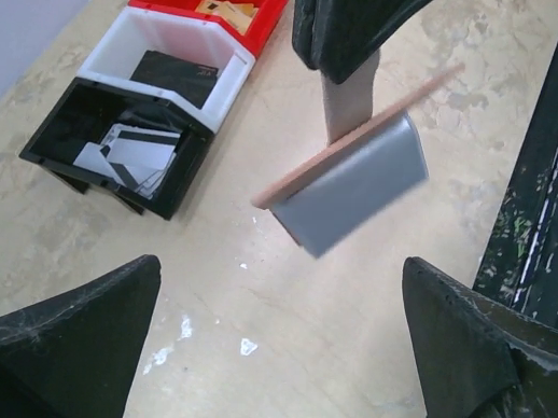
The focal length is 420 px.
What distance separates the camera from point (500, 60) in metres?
0.510

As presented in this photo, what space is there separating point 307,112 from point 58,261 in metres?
0.351

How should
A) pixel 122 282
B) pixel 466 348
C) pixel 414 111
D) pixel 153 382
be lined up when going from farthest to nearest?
1. pixel 414 111
2. pixel 153 382
3. pixel 122 282
4. pixel 466 348

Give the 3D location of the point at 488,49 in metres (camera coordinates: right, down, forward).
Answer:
(0.272, -0.208, 0.520)

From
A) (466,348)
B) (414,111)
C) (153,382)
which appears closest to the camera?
(466,348)

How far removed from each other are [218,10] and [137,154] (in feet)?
0.859

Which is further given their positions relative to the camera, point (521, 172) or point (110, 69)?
point (110, 69)

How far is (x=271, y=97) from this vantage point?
55.2cm

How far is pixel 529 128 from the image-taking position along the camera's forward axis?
18.37 inches

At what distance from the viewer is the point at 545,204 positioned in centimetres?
42.8

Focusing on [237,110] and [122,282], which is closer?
[122,282]

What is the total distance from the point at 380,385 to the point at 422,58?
400 mm

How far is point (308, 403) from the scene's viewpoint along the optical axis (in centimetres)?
39.9

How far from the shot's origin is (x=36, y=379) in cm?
8.0

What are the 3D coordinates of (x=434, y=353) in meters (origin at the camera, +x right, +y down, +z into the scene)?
(0.043, 0.040, 0.115)

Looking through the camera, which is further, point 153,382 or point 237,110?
point 237,110

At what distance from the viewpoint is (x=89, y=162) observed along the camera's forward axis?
1.778 ft

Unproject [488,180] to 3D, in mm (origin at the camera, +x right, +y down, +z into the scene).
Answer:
(234, -32, 452)

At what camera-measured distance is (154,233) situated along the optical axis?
50.3 cm

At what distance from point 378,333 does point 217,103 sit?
0.323 metres

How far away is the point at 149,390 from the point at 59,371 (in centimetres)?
38.6

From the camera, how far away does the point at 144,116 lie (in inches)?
21.10

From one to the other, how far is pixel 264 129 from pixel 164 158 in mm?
128
